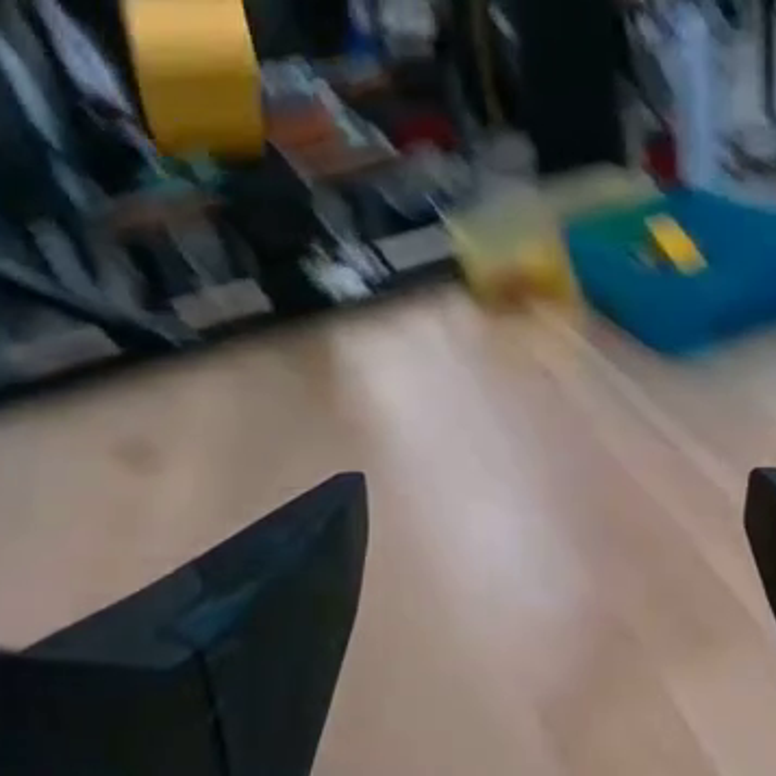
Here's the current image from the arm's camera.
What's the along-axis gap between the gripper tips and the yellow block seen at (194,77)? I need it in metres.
Approx. 0.11 metres.
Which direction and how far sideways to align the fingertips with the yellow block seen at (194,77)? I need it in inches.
Left by 3 inches.
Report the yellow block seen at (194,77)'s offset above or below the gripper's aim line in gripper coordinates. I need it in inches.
Up by 3 inches.
